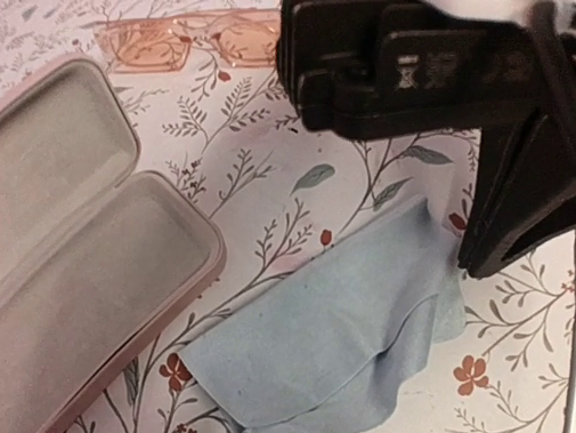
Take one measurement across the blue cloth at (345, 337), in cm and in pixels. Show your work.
Actual span ≈ 7.4 cm
Opposite edges: (299, 270), (393, 408)
Span in pixels = √((393 - 299)² + (408 - 270)²) = 167 px
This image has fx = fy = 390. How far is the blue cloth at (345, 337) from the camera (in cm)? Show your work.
Distance = focal length · actual span / span in pixels = 390 · 7.4 / 167 = 17.3 cm
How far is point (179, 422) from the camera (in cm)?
14.5
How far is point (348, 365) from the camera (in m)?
0.163
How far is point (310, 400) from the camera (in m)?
0.155
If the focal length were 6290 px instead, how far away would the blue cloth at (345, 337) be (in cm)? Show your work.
Distance = focal length · actual span / span in pixels = 6290 · 7.4 / 167 = 278.7 cm
